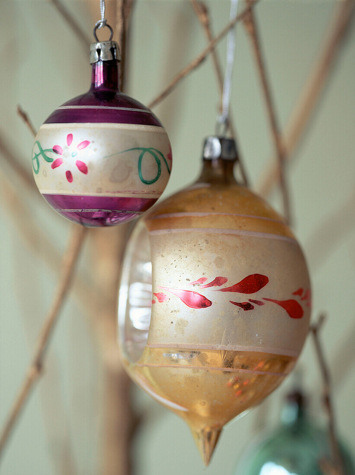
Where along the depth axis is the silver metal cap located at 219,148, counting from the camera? 310 millimetres.
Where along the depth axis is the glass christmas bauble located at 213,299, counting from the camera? 268 millimetres.
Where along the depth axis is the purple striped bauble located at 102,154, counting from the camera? 253 millimetres.
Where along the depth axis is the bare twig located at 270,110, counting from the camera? 360 millimetres.
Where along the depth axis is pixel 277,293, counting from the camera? 276 millimetres.
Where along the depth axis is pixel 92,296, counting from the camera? 484 millimetres.
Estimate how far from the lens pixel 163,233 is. 279 millimetres.
